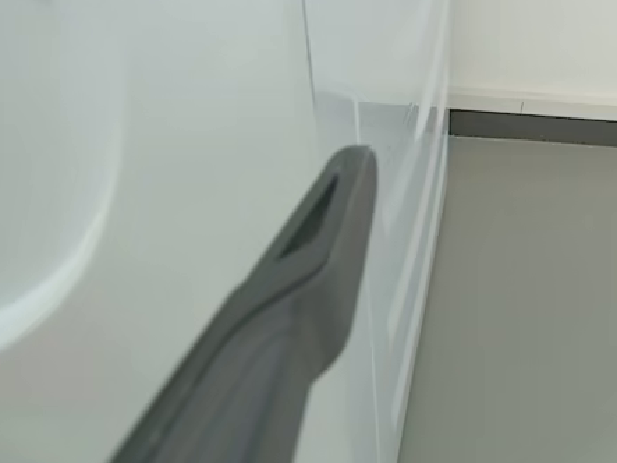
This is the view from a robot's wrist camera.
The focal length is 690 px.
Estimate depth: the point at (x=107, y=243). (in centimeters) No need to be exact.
32 centimeters
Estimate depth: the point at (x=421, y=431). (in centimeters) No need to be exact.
64 centimeters
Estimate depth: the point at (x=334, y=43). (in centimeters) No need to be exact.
26 centimeters
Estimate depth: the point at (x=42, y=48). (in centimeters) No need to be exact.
29 centimeters
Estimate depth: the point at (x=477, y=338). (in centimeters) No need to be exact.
70 centimeters
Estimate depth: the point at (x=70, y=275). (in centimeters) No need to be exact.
35 centimeters
